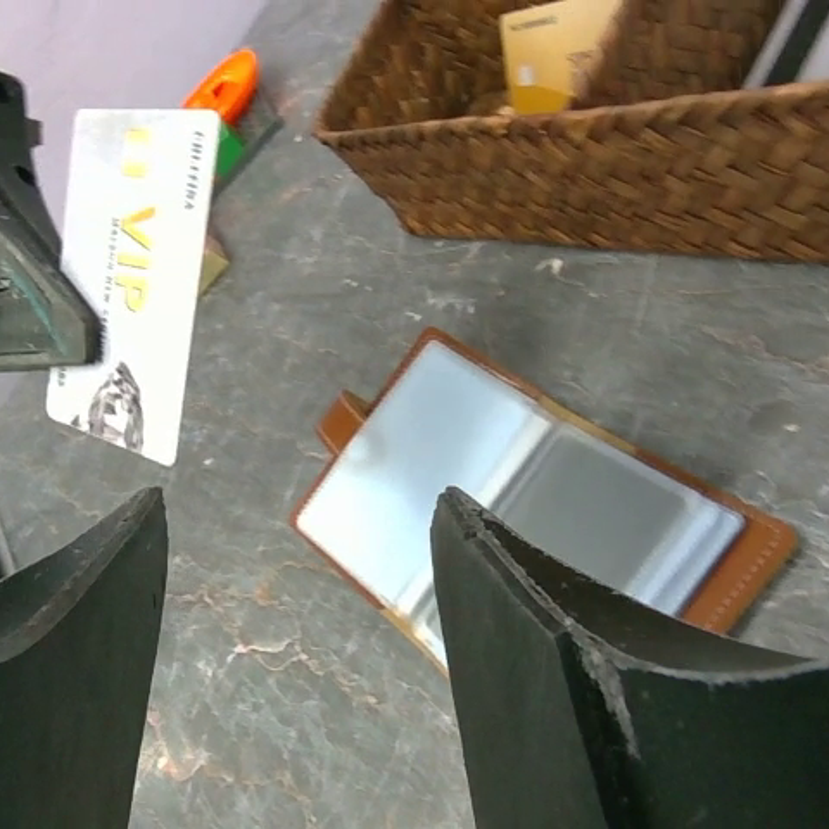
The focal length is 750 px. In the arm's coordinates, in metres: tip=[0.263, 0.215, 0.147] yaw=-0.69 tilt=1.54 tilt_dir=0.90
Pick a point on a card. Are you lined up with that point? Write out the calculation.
Card: pixel (140, 185)
Going straight down, the gripper lands at: (595, 671)
Offset right in the image ≈ -0.019 m
Offset up in the image ≈ 0.081 m
Image right, in the arm's axes = (cos(yaw), sin(yaw)) = (cos(-0.69), sin(-0.69)) = (0.771, -0.637)
Image up, in the arm's axes = (-sin(yaw), cos(yaw)) = (0.637, 0.771)
Move = offset right × image right + offset up × image up = -0.019 × (0.771, -0.637) + 0.081 × (0.637, 0.771) = (0.037, 0.075) m
Target = tip + move = (0.263, 0.215) + (0.037, 0.075) = (0.300, 0.290) m
Distance to move = √(0.037² + 0.075²) = 0.084 m
Lined up (within 0.02 m)? 0.084 ≥ 0.02, so no
